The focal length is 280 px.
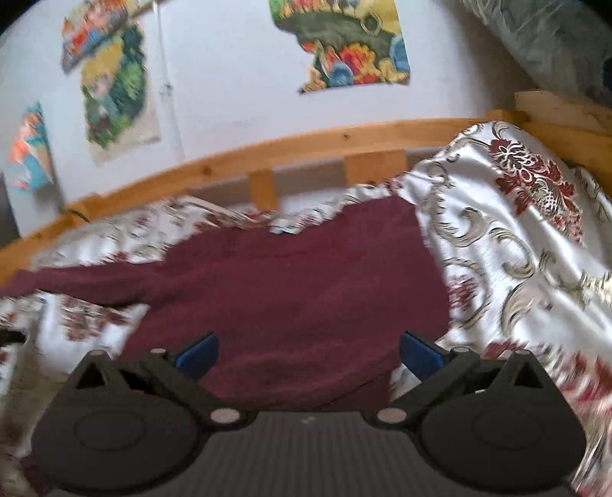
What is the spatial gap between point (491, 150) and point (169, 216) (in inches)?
22.95

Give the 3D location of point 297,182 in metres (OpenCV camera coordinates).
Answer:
(-0.024, -0.168, 0.553)

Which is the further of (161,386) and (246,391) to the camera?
(246,391)

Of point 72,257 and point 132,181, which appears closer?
point 72,257

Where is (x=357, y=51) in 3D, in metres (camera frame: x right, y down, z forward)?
(0.097, -0.439, 0.452)

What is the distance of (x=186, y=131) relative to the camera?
1.843ft

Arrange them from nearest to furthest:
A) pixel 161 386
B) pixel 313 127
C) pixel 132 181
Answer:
pixel 161 386 → pixel 313 127 → pixel 132 181

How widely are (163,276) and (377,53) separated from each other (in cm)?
58.5

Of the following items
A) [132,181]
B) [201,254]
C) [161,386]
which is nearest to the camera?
[161,386]

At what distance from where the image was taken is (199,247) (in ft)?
1.513

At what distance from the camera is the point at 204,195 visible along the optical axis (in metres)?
0.577

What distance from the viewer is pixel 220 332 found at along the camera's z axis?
0.314 m

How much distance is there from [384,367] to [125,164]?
2.470 feet

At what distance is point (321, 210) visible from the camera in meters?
0.487

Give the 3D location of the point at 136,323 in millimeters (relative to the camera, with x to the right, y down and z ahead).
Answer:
(-269, 90, 375)

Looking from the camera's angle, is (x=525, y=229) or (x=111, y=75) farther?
(x=111, y=75)

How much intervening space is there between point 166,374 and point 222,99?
2.038ft

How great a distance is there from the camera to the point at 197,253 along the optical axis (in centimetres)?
45.1

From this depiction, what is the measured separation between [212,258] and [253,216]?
0.420 ft

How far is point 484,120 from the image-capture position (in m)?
0.447

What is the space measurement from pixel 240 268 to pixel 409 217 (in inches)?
9.26

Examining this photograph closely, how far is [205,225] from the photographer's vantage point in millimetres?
529

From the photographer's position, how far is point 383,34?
0.424 metres
